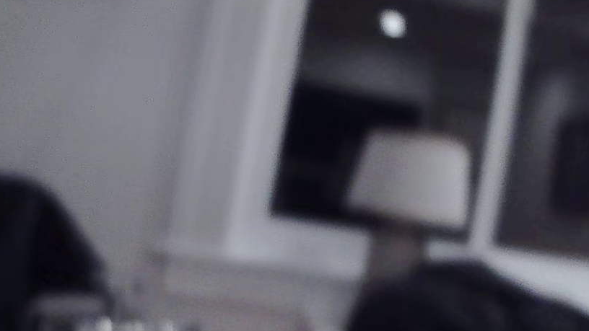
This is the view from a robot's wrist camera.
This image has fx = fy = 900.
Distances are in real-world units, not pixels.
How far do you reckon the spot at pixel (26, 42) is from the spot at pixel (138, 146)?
0.31 m.
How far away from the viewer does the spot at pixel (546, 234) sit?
1.78 m.
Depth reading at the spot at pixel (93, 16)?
1.67 m.
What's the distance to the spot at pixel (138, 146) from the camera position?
1.69 m.
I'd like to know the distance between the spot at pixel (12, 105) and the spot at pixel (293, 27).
0.57 m.
